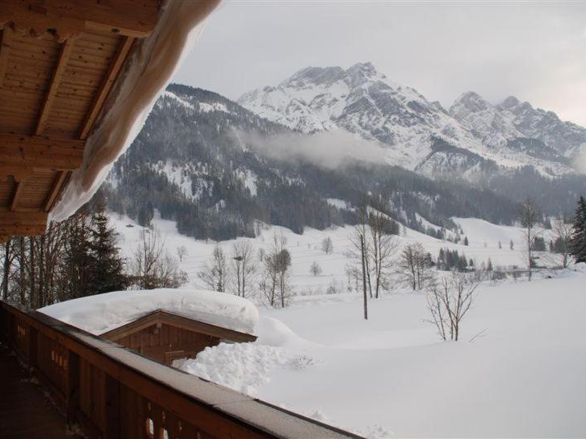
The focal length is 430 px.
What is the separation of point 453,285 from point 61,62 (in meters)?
31.4

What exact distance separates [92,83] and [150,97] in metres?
1.34

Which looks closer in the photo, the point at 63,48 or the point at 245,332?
the point at 63,48

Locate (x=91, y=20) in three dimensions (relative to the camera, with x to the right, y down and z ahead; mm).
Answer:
(-1270, -1251, 2694)

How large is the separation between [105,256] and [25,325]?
55.3ft

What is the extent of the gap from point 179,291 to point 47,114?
9.61m

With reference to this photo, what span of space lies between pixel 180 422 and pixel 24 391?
12.3 ft

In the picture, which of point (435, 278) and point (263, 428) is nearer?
point (263, 428)

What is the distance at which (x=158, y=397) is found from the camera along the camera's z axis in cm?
169

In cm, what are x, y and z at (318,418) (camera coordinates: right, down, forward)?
(50, 392, 857)

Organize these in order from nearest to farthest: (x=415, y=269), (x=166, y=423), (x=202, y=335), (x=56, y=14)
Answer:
(x=166, y=423), (x=56, y=14), (x=202, y=335), (x=415, y=269)

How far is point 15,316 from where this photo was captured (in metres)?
6.13

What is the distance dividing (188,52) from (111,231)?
67.4ft

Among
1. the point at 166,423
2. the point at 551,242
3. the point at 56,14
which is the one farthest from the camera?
the point at 551,242

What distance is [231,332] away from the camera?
13803 millimetres

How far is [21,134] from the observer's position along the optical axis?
484 centimetres

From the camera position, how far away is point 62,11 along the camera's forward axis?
8.60 ft

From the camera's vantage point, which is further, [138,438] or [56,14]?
[56,14]

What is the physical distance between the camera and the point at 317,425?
1.13 meters

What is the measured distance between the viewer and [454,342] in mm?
12574

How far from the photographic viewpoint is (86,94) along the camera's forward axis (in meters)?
4.23

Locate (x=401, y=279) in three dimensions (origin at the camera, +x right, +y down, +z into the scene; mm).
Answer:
(10618, 5933, 43044)

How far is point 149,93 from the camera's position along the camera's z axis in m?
3.11
